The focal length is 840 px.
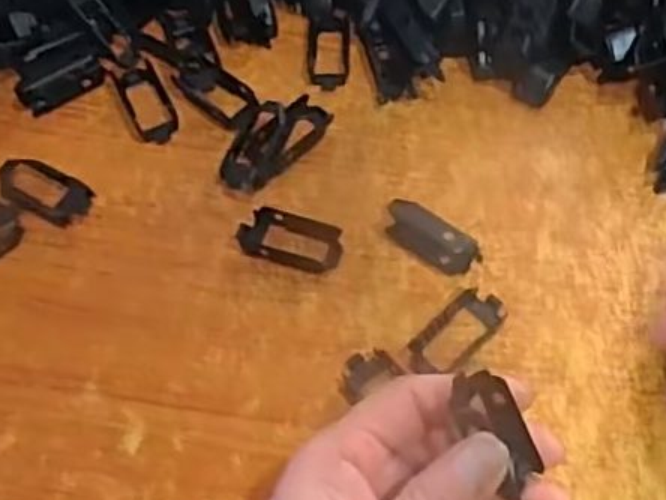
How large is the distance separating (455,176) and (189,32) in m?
0.172

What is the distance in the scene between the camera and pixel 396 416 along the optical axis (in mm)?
307

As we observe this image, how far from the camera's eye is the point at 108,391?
14.94 inches

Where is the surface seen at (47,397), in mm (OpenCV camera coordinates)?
(-125, 64, 379)

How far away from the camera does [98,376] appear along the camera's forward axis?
1.261ft

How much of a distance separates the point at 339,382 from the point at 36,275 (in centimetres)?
15.5

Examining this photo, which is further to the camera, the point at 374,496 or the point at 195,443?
the point at 195,443

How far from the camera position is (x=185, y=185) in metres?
0.433

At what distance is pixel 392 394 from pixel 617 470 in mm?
113

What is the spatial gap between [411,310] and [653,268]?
0.119 m

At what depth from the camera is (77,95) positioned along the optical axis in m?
0.466

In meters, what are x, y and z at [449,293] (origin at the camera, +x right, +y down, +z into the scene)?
(0.055, 0.021, 0.394)

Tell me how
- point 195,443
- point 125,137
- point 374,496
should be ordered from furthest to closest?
point 125,137 > point 195,443 > point 374,496

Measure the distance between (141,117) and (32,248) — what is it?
0.090m

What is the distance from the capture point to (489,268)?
0.401 meters

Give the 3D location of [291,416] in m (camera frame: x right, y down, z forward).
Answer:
(-0.018, 0.073, 0.369)

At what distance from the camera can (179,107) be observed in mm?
455

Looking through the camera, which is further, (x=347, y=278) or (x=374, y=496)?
(x=347, y=278)

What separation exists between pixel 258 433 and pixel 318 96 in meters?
0.187

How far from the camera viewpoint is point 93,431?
1.210ft

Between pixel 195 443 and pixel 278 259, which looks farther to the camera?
pixel 278 259

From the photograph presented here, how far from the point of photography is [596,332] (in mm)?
380

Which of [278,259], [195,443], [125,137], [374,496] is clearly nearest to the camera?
[374,496]
